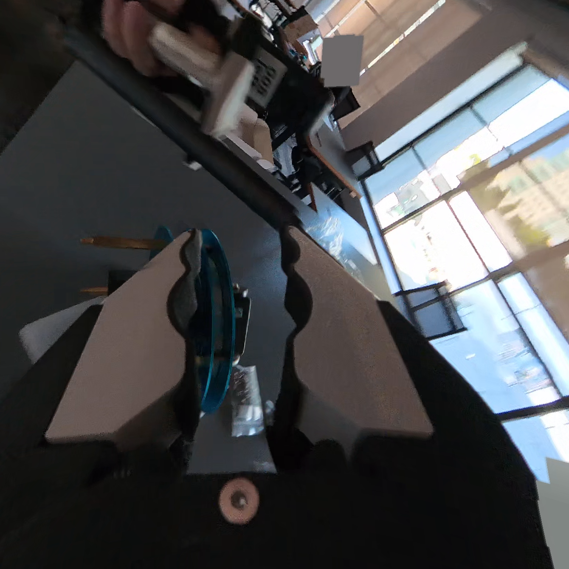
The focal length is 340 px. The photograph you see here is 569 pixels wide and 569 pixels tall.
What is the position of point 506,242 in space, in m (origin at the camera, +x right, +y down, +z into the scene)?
(2.220, -0.451, 3.765)

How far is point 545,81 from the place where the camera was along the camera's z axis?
4119 millimetres

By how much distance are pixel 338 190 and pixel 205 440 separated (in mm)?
3233

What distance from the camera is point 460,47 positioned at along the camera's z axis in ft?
15.656

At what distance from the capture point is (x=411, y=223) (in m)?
4.626

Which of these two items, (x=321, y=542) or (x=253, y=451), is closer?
(x=321, y=542)

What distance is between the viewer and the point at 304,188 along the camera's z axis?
2876 millimetres

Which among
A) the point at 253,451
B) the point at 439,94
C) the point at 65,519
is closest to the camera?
the point at 65,519

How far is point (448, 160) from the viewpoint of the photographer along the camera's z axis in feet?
15.182

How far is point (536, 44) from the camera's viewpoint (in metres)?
4.062

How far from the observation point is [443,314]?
274.1 cm

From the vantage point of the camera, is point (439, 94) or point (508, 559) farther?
point (439, 94)

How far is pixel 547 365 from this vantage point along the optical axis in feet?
10.449

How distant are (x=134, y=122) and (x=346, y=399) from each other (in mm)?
415

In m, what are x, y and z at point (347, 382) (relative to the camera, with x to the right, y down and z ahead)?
(0.013, 0.020, 0.076)

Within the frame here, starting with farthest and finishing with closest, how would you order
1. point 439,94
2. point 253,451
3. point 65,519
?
point 439,94 → point 253,451 → point 65,519

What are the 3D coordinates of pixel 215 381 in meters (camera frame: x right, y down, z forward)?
(-0.039, 0.053, 0.187)

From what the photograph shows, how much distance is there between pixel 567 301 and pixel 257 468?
3.810 meters

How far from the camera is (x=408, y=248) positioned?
4.519 m

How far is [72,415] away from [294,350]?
0.048 meters

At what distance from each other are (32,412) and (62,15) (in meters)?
3.247

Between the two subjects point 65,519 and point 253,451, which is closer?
point 65,519

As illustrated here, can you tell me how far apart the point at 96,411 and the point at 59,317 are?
0.616 feet
